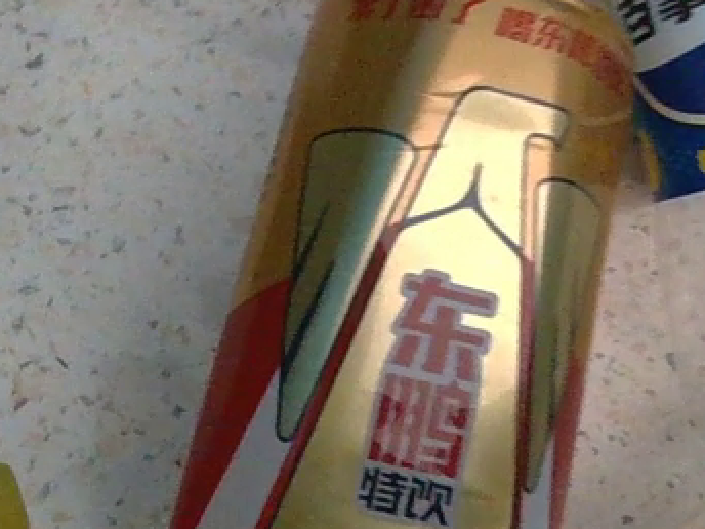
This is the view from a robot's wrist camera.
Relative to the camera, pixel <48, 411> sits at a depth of 0.180 meters.
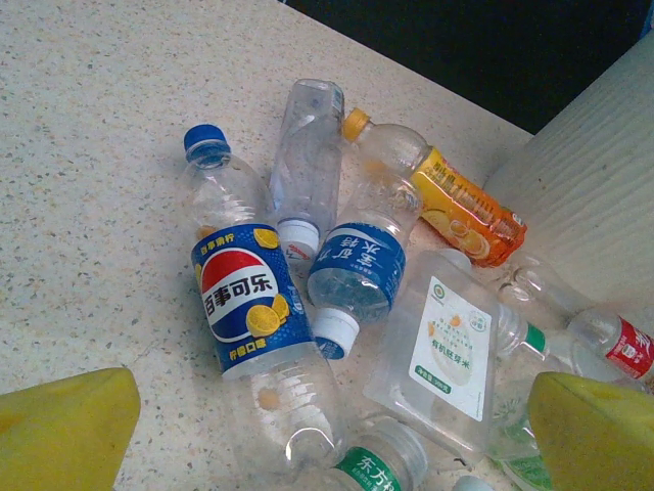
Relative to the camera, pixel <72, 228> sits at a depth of 0.246 meters.
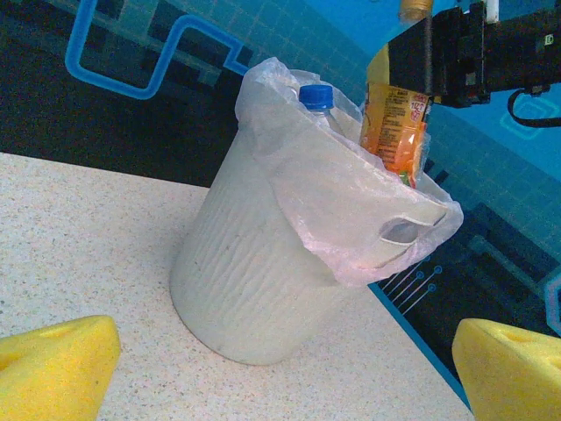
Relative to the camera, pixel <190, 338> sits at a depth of 0.419 meters.
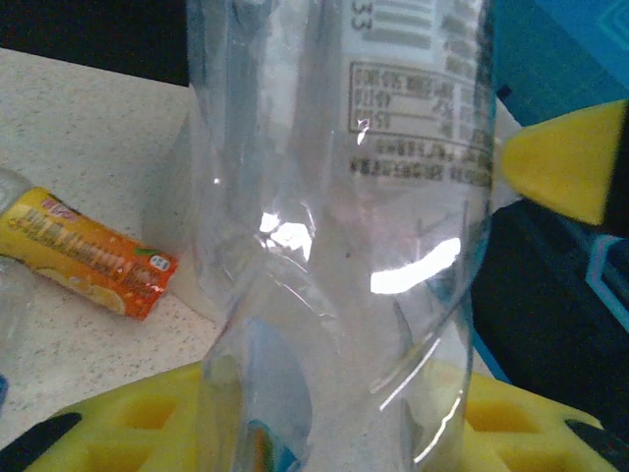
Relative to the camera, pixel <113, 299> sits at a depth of 0.295 meters.
